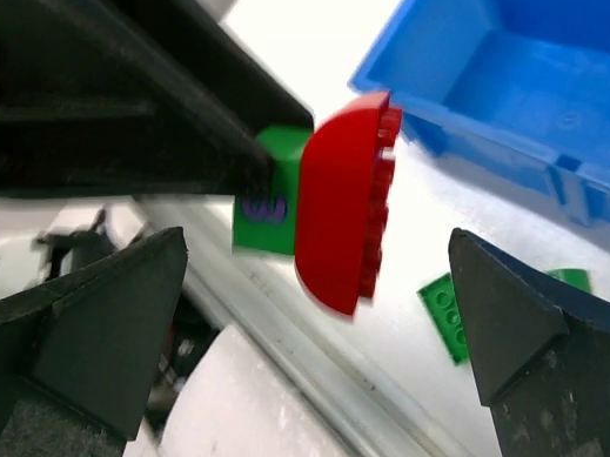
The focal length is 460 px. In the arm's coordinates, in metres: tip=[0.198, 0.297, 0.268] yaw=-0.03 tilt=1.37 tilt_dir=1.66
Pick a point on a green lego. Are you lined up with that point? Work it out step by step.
Green lego: pixel (265, 224)
Going straight down, the gripper lands at: (315, 240)
Offset right in the picture ~ -0.001 m
Offset up in the picture ~ -0.003 m
Picture right, in the arm's axes = (cos(yaw), sin(yaw)) = (cos(-0.03), sin(-0.03)) = (1.000, -0.030)
Picture up, in the arm's axes = (-sin(yaw), cos(yaw)) = (0.030, 1.000)
Move = offset right * picture right + offset up * picture up = -0.001 * (1.000, -0.030) + (-0.003) * (0.030, 1.000) = (-0.001, -0.003) m
Goal = tip + move = (0.198, 0.297) + (-0.001, -0.003) = (0.197, 0.294) m
Length of the move = sqrt((-0.001)**2 + (-0.003)**2) = 0.003 m
Lined up (within 0.02 m)? 0.003 < 0.02, so yes
